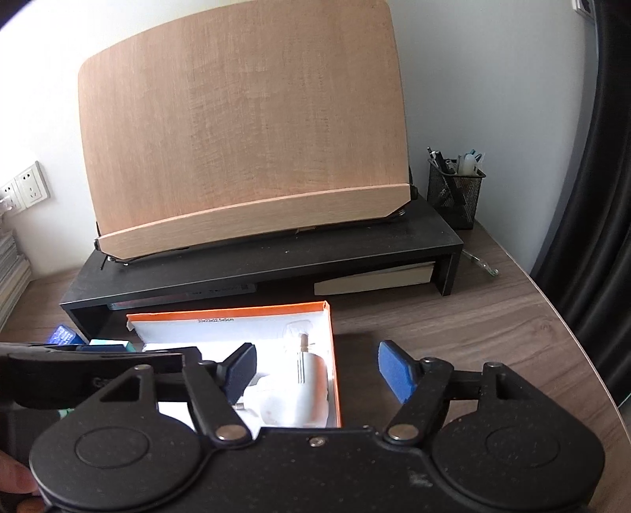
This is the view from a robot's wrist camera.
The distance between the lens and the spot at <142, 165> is 27.6 centimeters.
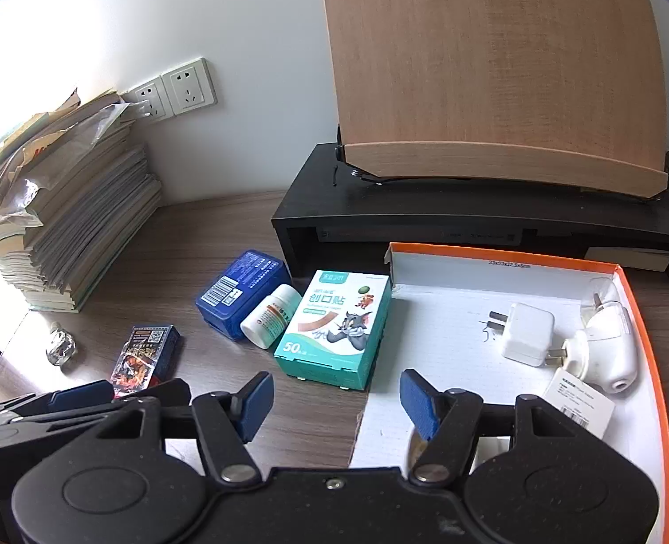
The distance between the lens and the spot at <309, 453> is 21.2 centimeters.
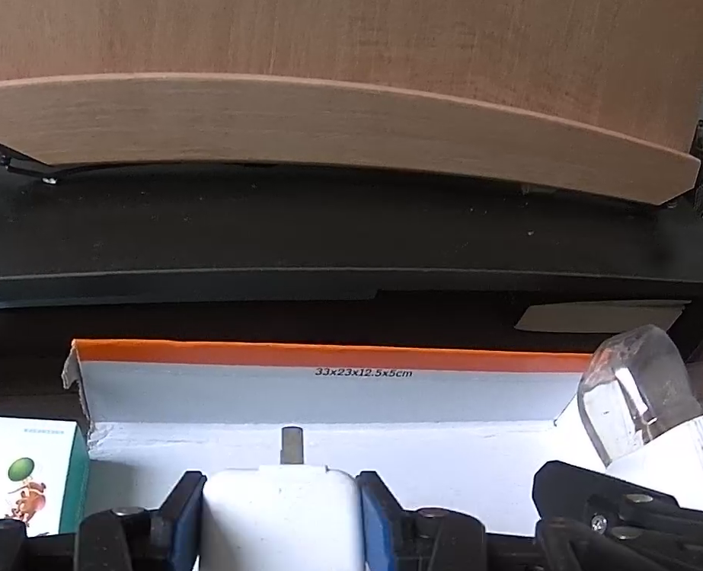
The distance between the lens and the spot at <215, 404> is 21.6 centimeters.
